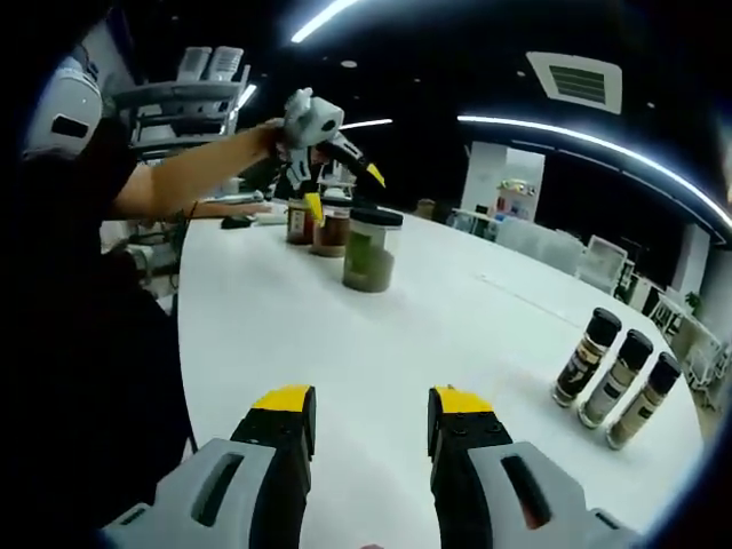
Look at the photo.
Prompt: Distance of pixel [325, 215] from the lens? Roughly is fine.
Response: Approximately 47 centimeters.

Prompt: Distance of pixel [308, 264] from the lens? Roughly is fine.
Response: Approximately 45 centimeters.

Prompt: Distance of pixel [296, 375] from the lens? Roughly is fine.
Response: Approximately 20 centimeters.

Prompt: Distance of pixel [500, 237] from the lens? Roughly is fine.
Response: Approximately 106 centimeters.

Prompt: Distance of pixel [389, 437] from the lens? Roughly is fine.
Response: Approximately 15 centimeters.

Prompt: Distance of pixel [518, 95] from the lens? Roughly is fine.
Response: Approximately 198 centimeters.

